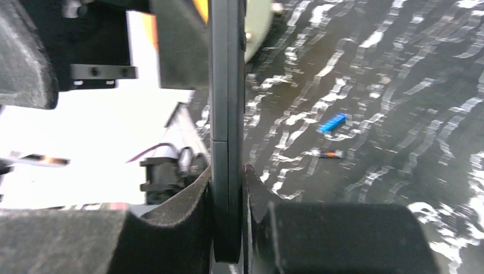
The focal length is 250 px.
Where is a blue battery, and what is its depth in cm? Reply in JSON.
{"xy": [338, 119], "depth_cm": 34.6}
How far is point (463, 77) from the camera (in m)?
0.261
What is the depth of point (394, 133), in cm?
29.7
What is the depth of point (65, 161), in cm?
63.2
